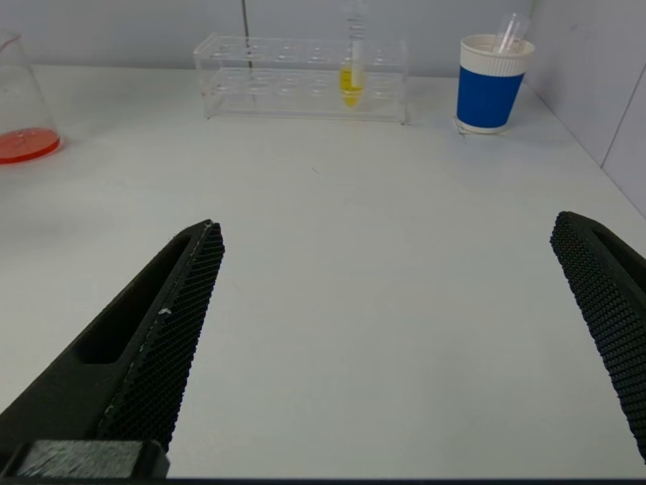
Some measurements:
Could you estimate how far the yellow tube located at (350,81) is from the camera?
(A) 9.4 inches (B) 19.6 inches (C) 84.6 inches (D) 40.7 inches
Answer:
(B)
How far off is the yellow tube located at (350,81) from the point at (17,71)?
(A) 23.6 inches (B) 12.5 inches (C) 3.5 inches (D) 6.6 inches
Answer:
(B)
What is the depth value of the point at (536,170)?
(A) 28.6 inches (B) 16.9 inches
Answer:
(B)
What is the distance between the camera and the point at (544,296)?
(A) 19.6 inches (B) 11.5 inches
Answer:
(B)
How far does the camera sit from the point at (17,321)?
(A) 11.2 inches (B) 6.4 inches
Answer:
(A)
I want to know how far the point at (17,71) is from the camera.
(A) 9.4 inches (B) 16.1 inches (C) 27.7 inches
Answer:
(B)
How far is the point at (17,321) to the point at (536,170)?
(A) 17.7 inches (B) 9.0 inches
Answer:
(A)
